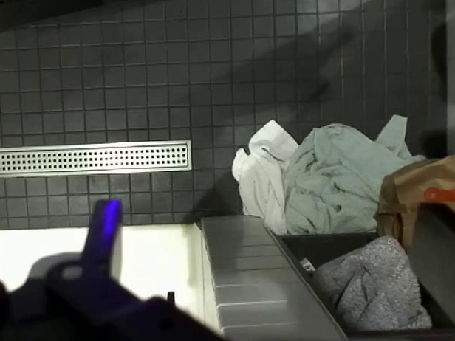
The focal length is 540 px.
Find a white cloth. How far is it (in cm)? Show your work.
Position in the image: (258, 168)
Edge pixels: (232, 171), (282, 178)
Apparent size = √((282 - 232)² + (178 - 171)²) = 50 px
Physical size ≈ 12.1 cm
Distance = focal length · physical size / apparent size = 540 · 12.1 / 50 = 130.7 cm
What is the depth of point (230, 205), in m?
1.355
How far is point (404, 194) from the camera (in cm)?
107.4
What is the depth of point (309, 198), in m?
1.264
